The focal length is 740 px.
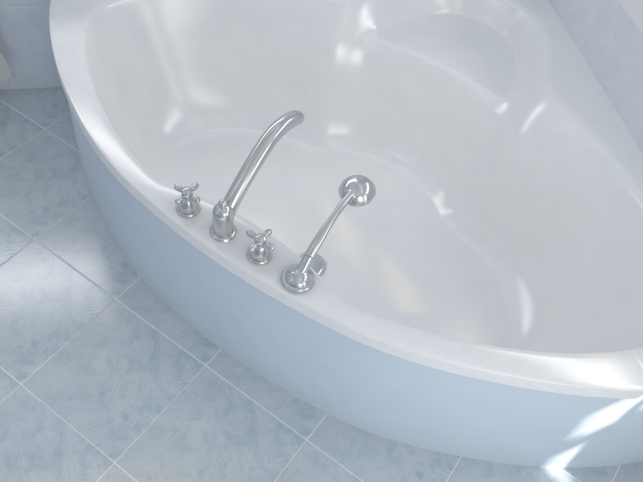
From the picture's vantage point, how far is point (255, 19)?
232cm

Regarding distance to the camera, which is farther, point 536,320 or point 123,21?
point 123,21

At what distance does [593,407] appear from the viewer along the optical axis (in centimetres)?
161

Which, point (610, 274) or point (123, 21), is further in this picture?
point (123, 21)

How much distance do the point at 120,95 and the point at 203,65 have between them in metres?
0.31

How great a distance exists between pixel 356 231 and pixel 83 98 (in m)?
0.89

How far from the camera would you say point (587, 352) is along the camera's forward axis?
1.85 metres

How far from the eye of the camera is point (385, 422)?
1.83 m

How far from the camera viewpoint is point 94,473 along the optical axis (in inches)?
69.2

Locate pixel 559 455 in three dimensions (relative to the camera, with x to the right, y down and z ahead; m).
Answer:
(0.58, 0.52, 1.82)

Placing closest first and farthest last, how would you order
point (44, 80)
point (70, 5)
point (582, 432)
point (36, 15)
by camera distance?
1. point (582, 432)
2. point (70, 5)
3. point (36, 15)
4. point (44, 80)

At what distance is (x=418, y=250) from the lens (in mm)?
2239

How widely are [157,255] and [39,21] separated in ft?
3.27

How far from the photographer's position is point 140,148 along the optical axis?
225 centimetres

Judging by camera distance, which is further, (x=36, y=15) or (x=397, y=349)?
(x=36, y=15)

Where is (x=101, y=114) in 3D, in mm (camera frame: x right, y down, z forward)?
(-567, -327, 1871)

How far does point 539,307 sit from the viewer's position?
82.3 inches

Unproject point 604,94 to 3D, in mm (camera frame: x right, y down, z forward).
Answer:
(804, -416, 2107)

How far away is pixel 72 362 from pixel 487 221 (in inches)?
49.5

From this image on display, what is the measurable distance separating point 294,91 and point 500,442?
1271 mm

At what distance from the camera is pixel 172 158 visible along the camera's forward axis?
2367 millimetres

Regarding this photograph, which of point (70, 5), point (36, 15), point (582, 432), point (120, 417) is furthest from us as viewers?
point (36, 15)

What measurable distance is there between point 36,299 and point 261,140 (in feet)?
2.86
